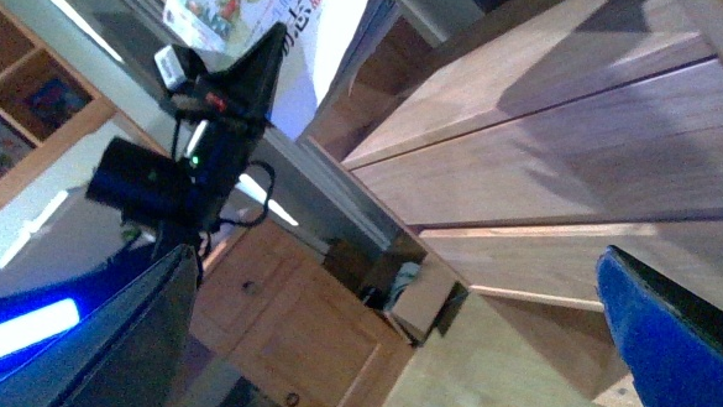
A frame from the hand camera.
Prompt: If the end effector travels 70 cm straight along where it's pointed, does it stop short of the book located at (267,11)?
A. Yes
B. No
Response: B

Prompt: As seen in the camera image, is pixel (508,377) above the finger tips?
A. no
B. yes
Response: A

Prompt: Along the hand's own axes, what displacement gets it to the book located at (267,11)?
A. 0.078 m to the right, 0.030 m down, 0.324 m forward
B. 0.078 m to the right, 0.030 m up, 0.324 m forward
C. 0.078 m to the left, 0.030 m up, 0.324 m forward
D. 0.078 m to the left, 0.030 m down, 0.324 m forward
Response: D

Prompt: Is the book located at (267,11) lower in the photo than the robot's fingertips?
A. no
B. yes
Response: A

